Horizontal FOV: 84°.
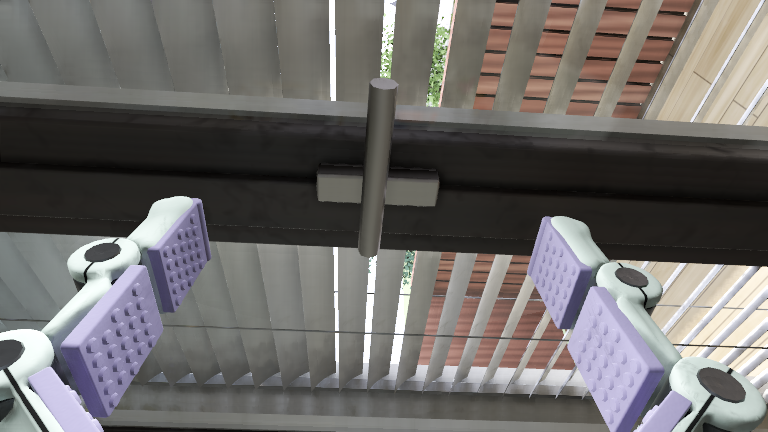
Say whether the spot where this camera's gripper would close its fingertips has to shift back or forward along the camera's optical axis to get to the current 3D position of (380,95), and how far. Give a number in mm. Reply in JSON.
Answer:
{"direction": "forward", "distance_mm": 91}

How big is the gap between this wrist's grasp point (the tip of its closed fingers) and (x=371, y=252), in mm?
171

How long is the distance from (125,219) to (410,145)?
259 millimetres

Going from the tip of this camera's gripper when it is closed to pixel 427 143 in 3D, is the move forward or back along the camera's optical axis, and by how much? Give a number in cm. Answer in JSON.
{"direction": "forward", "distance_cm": 20.3}

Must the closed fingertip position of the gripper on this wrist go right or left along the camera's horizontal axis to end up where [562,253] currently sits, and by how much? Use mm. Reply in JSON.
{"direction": "right", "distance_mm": 54}

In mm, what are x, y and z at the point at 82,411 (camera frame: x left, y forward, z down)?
(49, 69, 32)

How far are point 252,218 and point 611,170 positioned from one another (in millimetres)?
310

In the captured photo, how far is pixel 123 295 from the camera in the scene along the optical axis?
0.308 ft

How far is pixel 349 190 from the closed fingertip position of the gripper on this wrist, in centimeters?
21.1

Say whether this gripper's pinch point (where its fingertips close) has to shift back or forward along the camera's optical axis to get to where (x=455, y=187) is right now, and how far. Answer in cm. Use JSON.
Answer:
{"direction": "forward", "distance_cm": 22.1}

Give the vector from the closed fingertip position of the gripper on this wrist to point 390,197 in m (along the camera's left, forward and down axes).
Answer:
(-0.009, 0.212, -0.022)

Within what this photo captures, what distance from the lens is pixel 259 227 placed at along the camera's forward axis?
0.402m

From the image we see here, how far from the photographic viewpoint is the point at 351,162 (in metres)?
0.354

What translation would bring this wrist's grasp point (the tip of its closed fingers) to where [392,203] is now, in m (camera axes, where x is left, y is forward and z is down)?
(-0.011, 0.216, -0.017)

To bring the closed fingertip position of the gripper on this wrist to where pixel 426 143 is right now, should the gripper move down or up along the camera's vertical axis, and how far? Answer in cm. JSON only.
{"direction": "up", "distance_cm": 6.4}

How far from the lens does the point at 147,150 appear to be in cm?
34.6

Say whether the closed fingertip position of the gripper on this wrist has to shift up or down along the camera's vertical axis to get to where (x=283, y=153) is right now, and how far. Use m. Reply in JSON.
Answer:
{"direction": "up", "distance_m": 0.057}

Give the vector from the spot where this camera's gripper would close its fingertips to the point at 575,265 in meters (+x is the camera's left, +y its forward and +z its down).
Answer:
(-0.055, -0.026, 0.007)

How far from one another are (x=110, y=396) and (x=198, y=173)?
28.7 centimetres

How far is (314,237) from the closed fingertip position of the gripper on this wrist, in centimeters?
27.9
